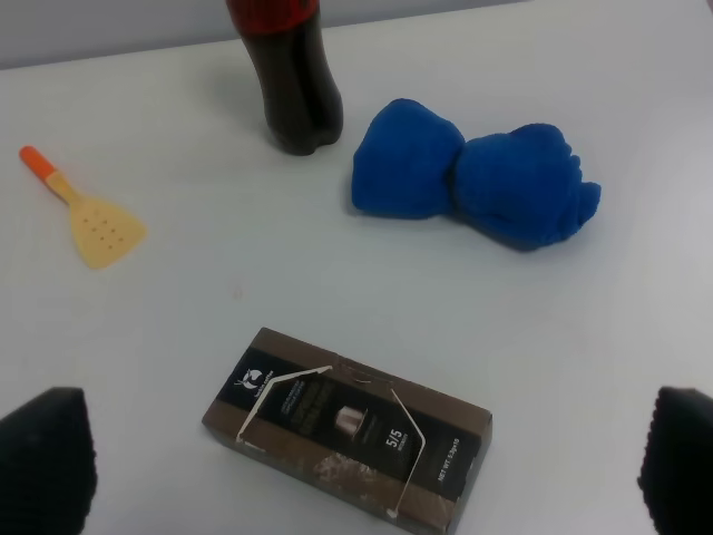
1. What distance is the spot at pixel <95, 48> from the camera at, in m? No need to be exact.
0.67 m
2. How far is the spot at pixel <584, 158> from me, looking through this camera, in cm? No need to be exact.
50 cm
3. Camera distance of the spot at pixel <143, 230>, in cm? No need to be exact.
52 cm
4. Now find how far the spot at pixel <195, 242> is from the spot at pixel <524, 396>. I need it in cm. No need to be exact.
26 cm
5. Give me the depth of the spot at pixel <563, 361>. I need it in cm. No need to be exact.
41 cm
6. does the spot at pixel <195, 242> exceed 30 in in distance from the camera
no
